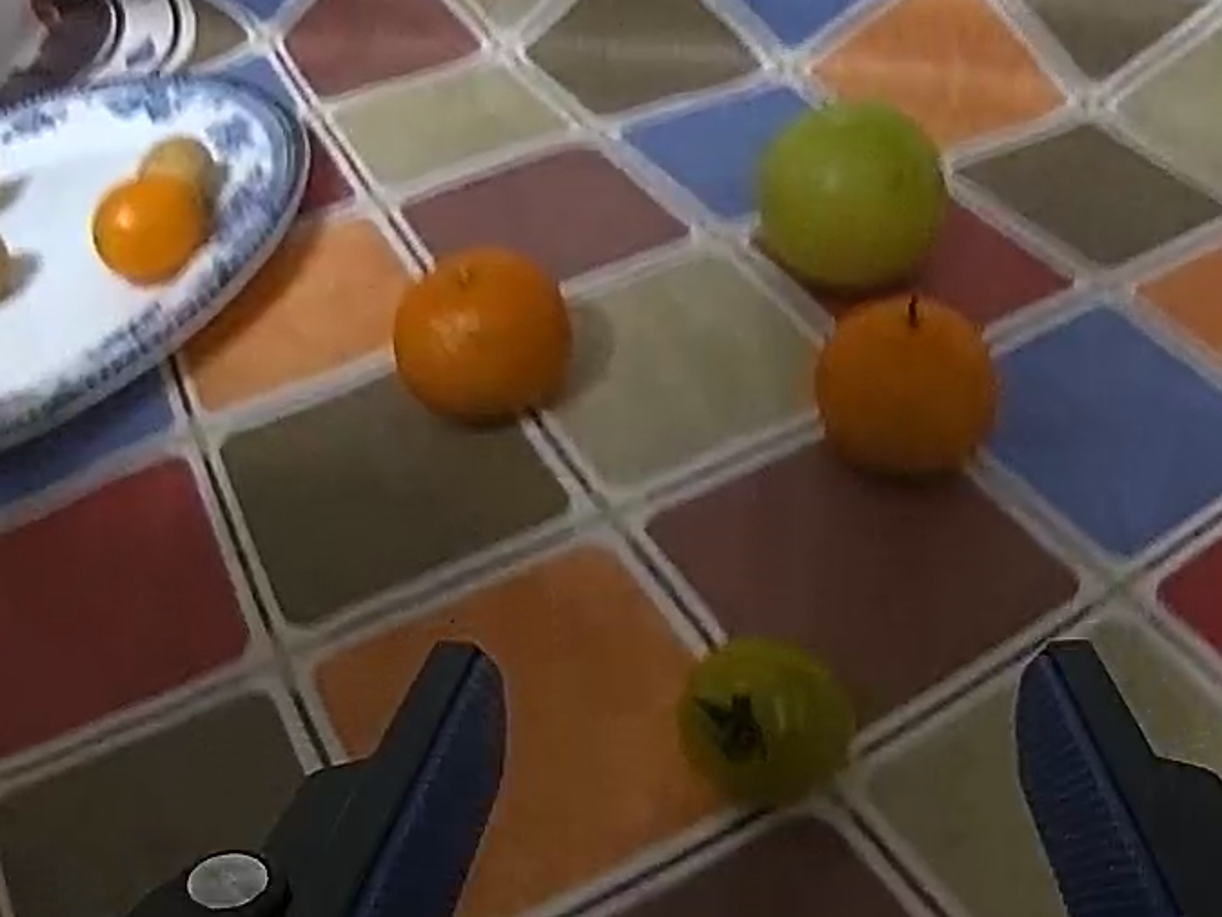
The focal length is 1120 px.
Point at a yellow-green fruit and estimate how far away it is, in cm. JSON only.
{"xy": [768, 721], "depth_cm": 17.6}
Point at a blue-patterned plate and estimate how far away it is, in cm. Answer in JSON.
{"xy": [73, 329], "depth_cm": 28.1}
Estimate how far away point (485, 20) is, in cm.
40.9
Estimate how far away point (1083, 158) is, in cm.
35.8
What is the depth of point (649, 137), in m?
0.364
